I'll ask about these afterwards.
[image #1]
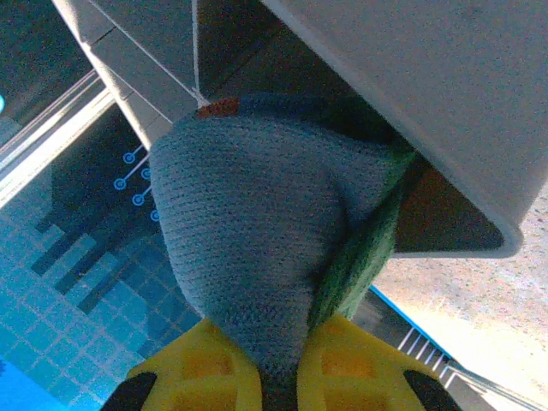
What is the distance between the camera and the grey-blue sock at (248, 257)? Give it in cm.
7.0cm
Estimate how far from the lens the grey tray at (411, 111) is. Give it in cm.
5.6cm
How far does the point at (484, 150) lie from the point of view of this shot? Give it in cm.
5.9cm
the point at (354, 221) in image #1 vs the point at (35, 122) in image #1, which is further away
The point at (35, 122) in image #1
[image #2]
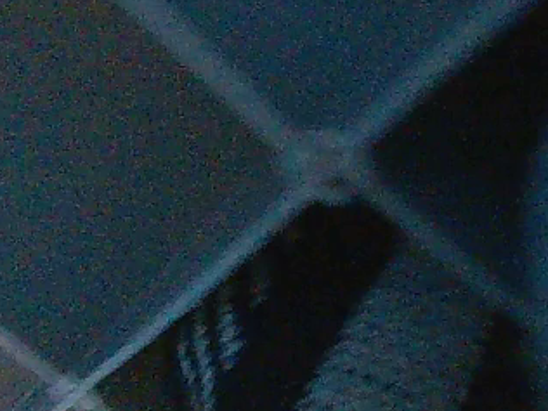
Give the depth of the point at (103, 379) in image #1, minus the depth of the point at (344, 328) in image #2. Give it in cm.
40.0cm
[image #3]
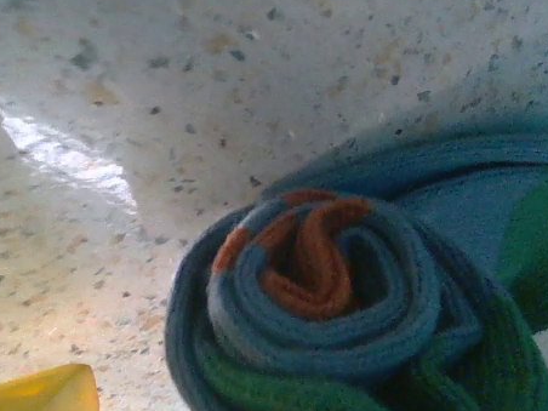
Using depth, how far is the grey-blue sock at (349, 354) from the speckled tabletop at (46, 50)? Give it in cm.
6.0cm
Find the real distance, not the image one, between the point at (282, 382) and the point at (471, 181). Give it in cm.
6.4cm
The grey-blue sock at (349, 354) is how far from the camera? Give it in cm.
6.8cm
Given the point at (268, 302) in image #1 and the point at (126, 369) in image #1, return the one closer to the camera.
The point at (268, 302) in image #1
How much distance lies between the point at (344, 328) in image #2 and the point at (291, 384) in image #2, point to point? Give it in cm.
1.0cm
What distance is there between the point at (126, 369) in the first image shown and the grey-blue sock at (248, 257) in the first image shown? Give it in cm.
52.4cm
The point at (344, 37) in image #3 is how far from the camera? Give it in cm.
8.0cm
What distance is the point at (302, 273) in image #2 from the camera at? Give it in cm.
9.5cm
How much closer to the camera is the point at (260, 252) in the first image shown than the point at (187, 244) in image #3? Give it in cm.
2.8cm
